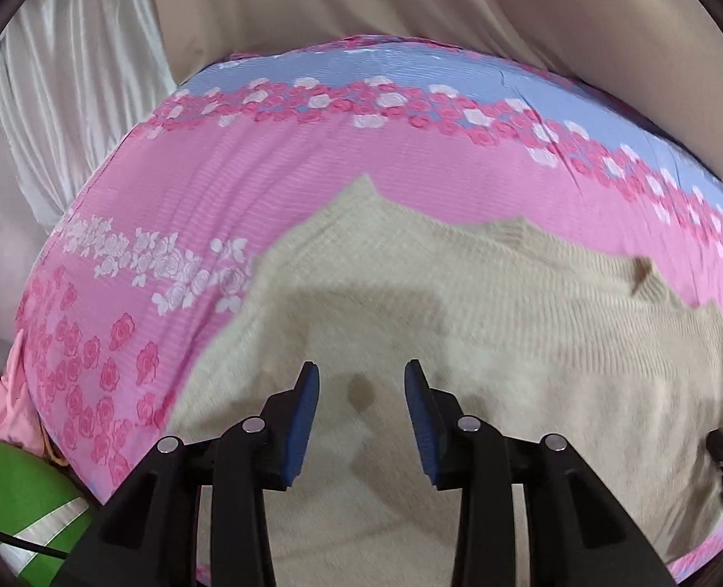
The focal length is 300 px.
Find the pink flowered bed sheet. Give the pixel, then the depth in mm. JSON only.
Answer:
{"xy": [265, 170], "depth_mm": 258}

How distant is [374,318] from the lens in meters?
0.156

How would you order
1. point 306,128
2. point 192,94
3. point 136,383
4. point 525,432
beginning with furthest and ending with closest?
point 192,94 > point 306,128 > point 136,383 > point 525,432

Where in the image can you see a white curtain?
(73, 99)

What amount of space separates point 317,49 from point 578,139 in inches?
20.31

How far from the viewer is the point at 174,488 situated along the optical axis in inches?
1.98

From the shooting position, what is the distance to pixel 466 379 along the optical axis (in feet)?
0.455

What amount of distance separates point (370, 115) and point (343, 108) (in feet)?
0.120

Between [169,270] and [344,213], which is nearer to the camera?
[344,213]

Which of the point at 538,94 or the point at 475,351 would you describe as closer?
the point at 475,351

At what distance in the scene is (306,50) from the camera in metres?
0.463

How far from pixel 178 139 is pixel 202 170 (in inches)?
4.93

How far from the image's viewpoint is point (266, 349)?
0.470 ft

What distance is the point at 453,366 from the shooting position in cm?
14.2

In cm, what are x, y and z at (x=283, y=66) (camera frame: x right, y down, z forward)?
(-13.0, -37.9, 37.5)

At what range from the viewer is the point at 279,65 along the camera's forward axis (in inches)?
14.97

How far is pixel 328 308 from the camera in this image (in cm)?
15.8

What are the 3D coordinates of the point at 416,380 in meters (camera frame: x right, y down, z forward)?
(0.020, 0.032, 0.104)

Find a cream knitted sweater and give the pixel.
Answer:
[506,326]

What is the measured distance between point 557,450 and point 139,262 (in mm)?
328
